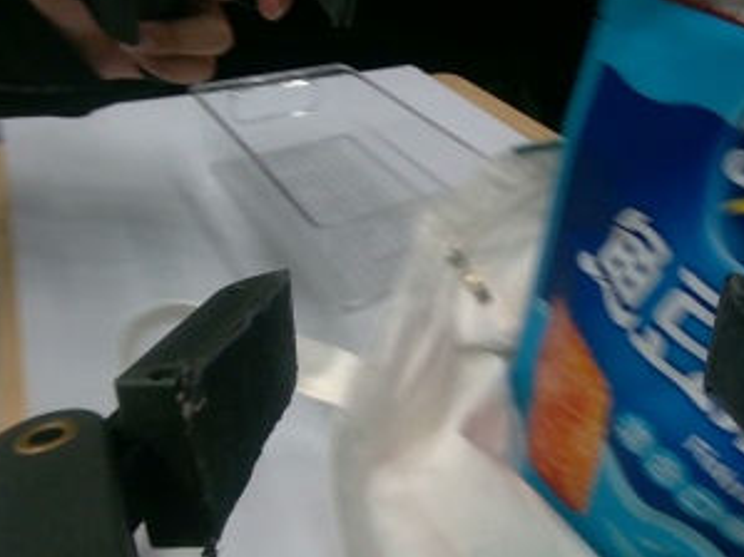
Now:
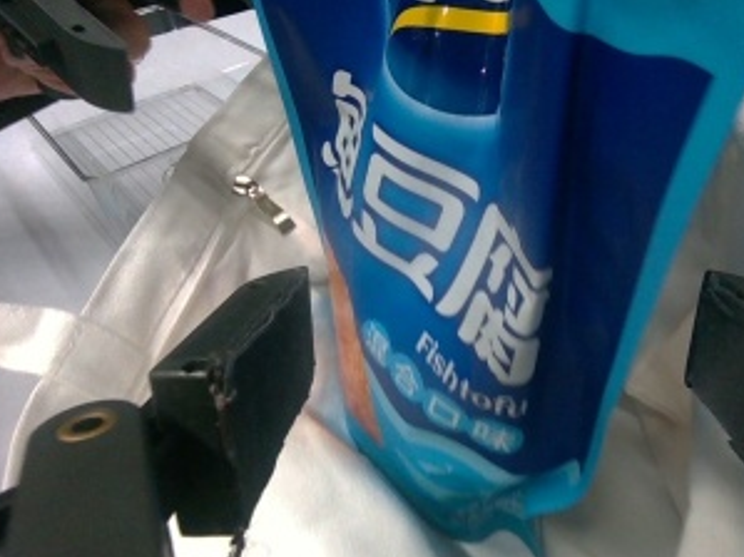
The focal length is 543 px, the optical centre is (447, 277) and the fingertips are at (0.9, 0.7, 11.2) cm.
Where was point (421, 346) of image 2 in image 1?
[688, 445]
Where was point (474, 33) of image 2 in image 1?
out of view
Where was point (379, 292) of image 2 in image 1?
[650, 394]
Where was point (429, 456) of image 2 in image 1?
[653, 534]
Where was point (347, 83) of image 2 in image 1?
[635, 218]
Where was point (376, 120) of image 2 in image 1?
[686, 264]
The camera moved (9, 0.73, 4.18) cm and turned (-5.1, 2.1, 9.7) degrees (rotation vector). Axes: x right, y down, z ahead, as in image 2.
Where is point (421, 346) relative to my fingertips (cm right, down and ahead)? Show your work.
Same point in image 1: (688, 445)
Lens distortion: small
Without the rotation = (688, 445) rotated by (5.1, -2.1, -9.7) degrees = (680, 352)
Shift in x = 680 - 421 = 259 px
Pixels from centre = 680 - 447 = 233 px
Depth = (focal length · move right - pixels from centre · move ahead) / shift = (543 · 9 - 233 · 4.18) / 259 = (4887 - 973.94) / 259 = 3913.06 / 259 = 15.1 cm
Right of the camera = (x - centre x) · depth / focal length = (421 - 447) · 15.1 / 543 = -0.7 cm
Down from the camera = (y - centre y) · depth / focal length = (346 - 277) · 15.1 / 543 = 1.9 cm
Offset = (right, down, depth) - fingertips = (-0.7, 1.9, 15.1) - (0.9, 0.7, 11.2) = (-1.6, 1.2, 3.9) cm
Would closing now pinch that exact spot? no
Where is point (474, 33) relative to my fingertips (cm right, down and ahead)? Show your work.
Same point in image 1: out of view, so can't triangulate
Depth by eye ≈ 10.7 cm
Right of the camera = (x - centre x) · depth / focal length = (474 - 447) · 10.7 / 543 = 0.5 cm
Down from the camera = (y - centre y) · depth / focal length = (33 - 277) · 10.7 / 543 = -4.8 cm
Offset = (right, down, depth) - fingertips = (0.5, -4.8, 10.7) - (0.9, 0.7, 11.2) = (-0.4, -5.5, -0.5) cm
Would closing now pinch that exact spot? no
